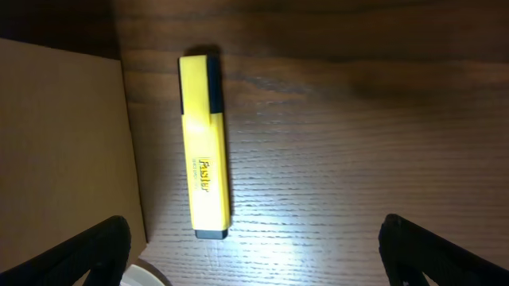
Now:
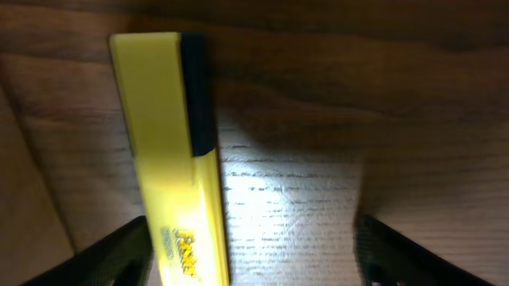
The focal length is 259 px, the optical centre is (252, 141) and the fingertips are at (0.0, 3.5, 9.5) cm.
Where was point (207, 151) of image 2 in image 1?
[217, 111]
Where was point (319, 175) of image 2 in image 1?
[279, 133]
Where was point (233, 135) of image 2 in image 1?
[233, 110]
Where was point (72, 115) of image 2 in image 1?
[152, 101]
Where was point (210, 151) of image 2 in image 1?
[219, 112]
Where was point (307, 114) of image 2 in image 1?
[269, 96]
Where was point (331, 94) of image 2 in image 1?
[280, 86]
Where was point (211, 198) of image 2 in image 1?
[218, 139]
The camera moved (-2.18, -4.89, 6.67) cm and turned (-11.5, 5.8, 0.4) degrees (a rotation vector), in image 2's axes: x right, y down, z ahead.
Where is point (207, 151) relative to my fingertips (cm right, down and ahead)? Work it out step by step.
Match in image 1: (217, 111)
Lens distortion: small
With the camera's turn undone = (217, 111) rotated by (11.5, -5.8, -0.4) degrees = (187, 55)
Parallax in y = 55 - 151 = -96 px
Pixels from centre = 55 - 141 = -86 px
Depth = (focal length * move down - pixels from centre * move ahead) / parallax = (259 * (-4.89) - (-86) * 6.67) / (-96) = (-1266.51 - (-573.62)) / (-96) = -692.89 / (-96) = 7.2 cm
Right of the camera = (x - centre x) * depth / focal length = (207 - 252) * 7.2 / 259 = -1.3 cm
Down from the camera = (y - centre y) * depth / focal length = (151 - 141) * 7.2 / 259 = 0.3 cm
Offset = (right, down, depth) - fingertips = (-1.3, 0.3, 7.2) - (0.0, 3.5, 9.5) = (-1.3, -3.2, -2.3) cm
Between the fingers? no
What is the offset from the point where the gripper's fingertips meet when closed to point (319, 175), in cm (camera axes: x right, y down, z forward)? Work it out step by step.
Match in image 1: (279, 133)
Lens distortion: small
With the camera's turn undone = (279, 133) rotated by (11.5, -5.8, -0.4) degrees = (253, 80)
Parallax in y = 80 - 175 = -95 px
Pixels from centre = 80 - 141 = -61 px
Depth = (focal length * move down - pixels from centre * move ahead) / parallax = (259 * (-4.89) - (-61) * 6.67) / (-95) = (-1266.51 - (-406.87)) / (-95) = -859.64 / (-95) = 9.0 cm
Right of the camera = (x - centre x) * depth / focal length = (319 - 252) * 9.0 / 259 = 2.3 cm
Down from the camera = (y - centre y) * depth / focal length = (175 - 141) * 9.0 / 259 = 1.2 cm
Offset = (right, down, depth) - fingertips = (2.3, 1.2, 9.0) - (0.0, 3.5, 9.5) = (2.3, -2.3, -0.5) cm
Between the fingers? no
